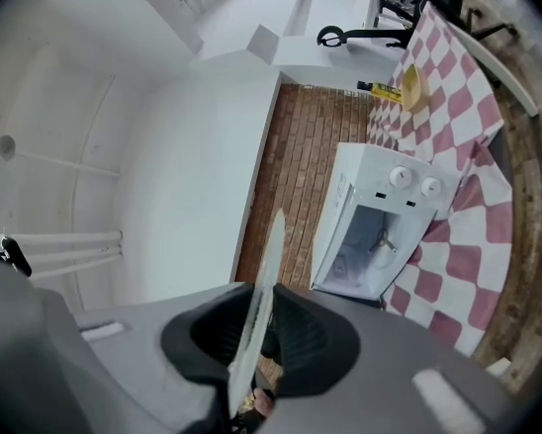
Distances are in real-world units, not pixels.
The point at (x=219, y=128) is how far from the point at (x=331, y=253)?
111.6 centimetres.
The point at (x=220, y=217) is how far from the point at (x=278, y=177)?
49.9 centimetres.
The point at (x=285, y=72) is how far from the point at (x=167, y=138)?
117.4 centimetres.
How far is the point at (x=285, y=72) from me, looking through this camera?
90.6 centimetres.
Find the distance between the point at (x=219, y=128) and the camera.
98.4 centimetres.
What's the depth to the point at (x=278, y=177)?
105.1 centimetres.
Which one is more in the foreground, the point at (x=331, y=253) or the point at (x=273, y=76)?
The point at (x=331, y=253).
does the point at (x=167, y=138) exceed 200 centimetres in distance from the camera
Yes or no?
No.
